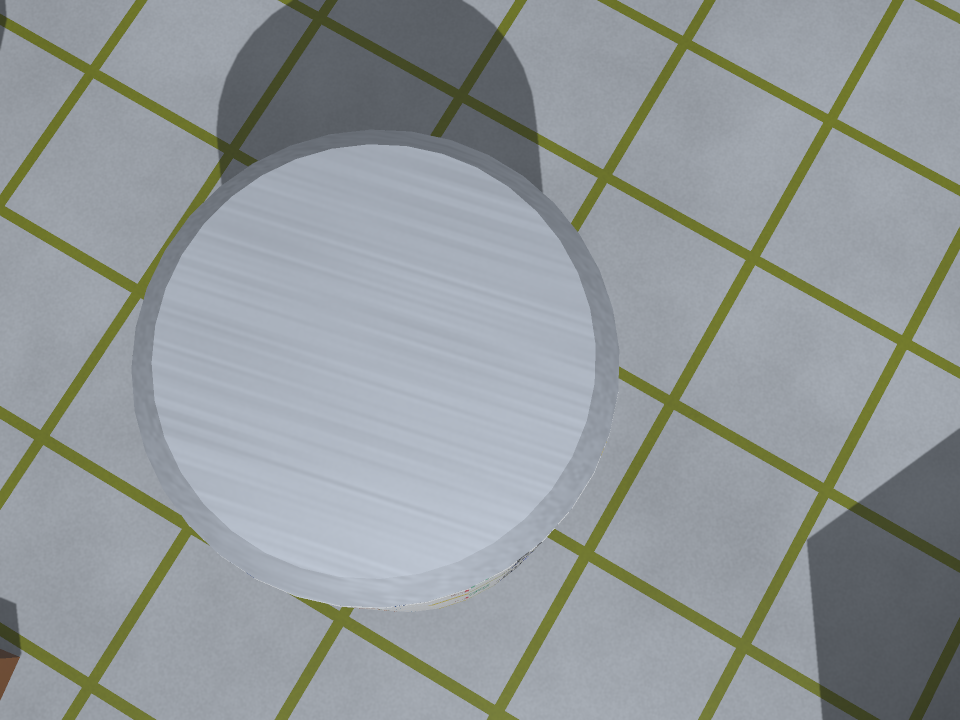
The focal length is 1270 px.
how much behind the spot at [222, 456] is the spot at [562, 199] 12.4 centimetres
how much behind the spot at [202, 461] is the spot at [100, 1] 13.3 centimetres
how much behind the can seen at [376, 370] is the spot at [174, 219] 11.9 centimetres
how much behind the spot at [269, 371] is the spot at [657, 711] 9.7 centimetres
